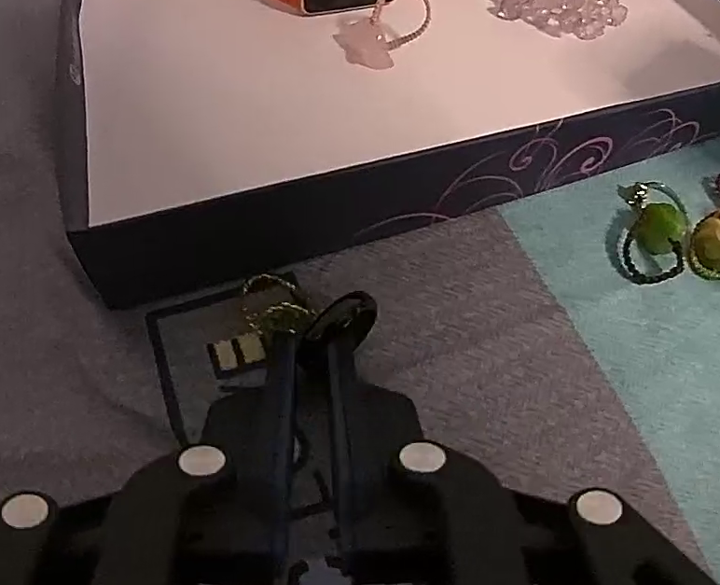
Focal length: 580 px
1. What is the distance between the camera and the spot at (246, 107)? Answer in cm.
17.8 cm
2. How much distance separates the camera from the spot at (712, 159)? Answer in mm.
182 mm
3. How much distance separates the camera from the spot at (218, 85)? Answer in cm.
18.3 cm
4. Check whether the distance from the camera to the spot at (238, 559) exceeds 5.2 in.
no
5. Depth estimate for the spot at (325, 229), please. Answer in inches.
5.5 in
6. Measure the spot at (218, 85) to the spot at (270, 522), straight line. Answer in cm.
15.5 cm
